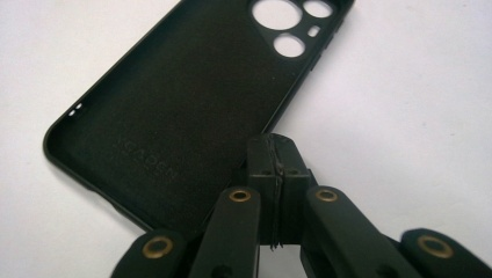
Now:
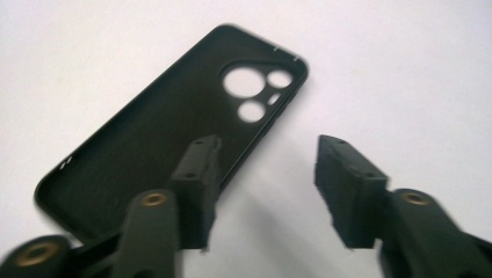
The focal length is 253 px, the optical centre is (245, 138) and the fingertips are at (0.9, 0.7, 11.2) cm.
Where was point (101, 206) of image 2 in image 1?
[125, 159]
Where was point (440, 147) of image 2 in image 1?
out of view
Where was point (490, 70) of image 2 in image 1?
out of view
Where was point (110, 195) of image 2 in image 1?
[134, 145]
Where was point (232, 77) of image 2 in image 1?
[262, 6]
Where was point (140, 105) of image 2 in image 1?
[157, 40]
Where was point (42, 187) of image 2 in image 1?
[50, 138]
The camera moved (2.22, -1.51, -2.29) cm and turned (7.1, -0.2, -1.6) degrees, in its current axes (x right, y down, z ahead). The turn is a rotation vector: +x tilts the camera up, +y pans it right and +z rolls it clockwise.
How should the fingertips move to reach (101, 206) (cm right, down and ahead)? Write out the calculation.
Match in image 1: (125, 159)
Lens distortion: small
With the camera's turn undone = (125, 159) rotated by (-7.1, 0.2, 1.6) degrees = (123, 188)
Shift in x = 123 - 101 = 22 px
Pixels from centre = 123 - 245 = -122 px
Depth = (focal length * move right - pixels from centre * move ahead) / shift = (253 * 2.22 - (-122) * (-2.29)) / 22 = (561.66 - 279.38) / 22 = 282.28 / 22 = 12.8 cm
Right of the camera = (x - centre x) * depth / focal length = (101 - 245) * 12.8 / 253 = -7.3 cm
Down from the camera = (y - centre y) * depth / focal length = (206 - 138) * 12.8 / 253 = 3.4 cm
Offset = (right, down, depth) - fingertips = (-7.3, 3.4, 12.8) - (0.9, 0.7, 11.2) = (-8.2, 2.7, 1.6) cm
Between the fingers? no
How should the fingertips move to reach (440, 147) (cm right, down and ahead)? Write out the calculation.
Match in image 1: out of view, so can't triangulate
Estimated depth ≈ 16.6 cm
Right of the camera = (x - centre x) * depth / focal length = (440 - 245) * 16.6 / 253 = 12.8 cm
Down from the camera = (y - centre y) * depth / focal length = (147 - 138) * 16.6 / 253 = 0.6 cm
Offset = (right, down, depth) - fingertips = (12.8, 0.6, 16.6) - (0.9, 0.7, 11.2) = (11.9, -0.1, 5.4) cm
Between the fingers? no
